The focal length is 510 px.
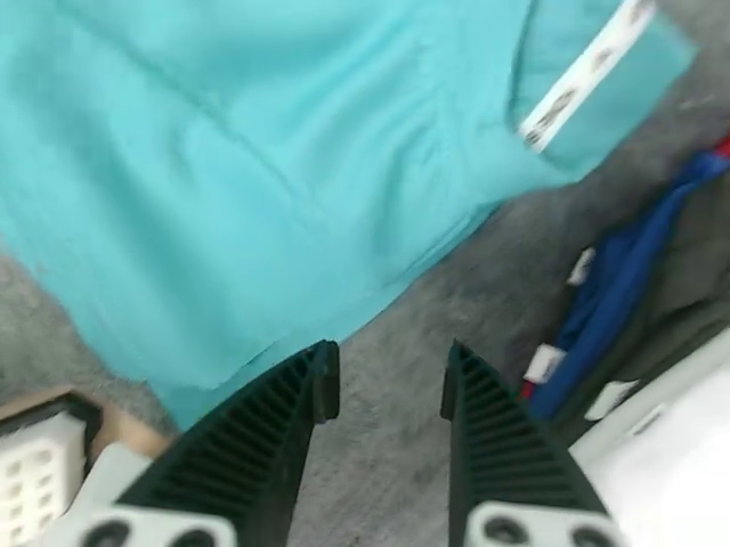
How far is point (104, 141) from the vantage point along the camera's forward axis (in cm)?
16.6

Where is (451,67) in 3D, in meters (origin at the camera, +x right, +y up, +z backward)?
(0.025, 0.069, -0.173)

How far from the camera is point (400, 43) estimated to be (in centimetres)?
16.8

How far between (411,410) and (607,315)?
0.09 metres

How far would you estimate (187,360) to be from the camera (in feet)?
0.63

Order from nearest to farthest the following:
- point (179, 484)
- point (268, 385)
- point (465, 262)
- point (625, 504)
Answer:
1. point (179, 484)
2. point (268, 385)
3. point (625, 504)
4. point (465, 262)

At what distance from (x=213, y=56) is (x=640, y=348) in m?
0.16

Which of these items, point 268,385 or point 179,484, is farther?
point 268,385

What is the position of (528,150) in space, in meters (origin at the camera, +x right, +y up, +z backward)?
(0.055, 0.044, -0.184)

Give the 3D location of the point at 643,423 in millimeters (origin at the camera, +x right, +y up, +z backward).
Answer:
(74, -41, -143)

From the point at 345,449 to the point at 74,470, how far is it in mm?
99

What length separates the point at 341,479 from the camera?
8.54 inches

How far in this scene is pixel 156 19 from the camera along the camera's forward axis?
157 mm

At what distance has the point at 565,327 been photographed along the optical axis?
0.19 m

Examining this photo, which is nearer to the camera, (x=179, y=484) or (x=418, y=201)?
(x=179, y=484)

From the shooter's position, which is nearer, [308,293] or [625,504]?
[625,504]

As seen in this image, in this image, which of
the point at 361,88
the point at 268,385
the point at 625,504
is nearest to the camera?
the point at 268,385

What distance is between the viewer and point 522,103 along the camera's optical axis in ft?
0.59

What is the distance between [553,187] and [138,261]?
151mm

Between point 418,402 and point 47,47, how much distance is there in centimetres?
17.7

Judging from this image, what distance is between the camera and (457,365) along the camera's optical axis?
12.0cm

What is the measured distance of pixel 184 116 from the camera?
0.17m

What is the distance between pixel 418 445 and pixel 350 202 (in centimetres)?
10.7
